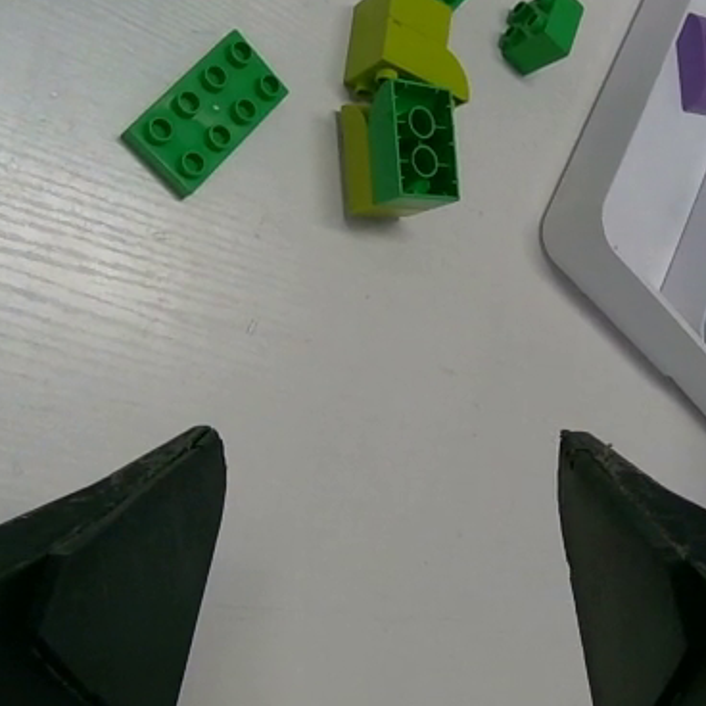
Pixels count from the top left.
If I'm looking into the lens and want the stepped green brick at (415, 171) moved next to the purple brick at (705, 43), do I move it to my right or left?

Left.

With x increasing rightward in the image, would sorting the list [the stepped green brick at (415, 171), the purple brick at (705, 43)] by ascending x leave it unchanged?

Yes.

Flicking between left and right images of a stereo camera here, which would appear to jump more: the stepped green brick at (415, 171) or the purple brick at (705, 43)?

The stepped green brick.

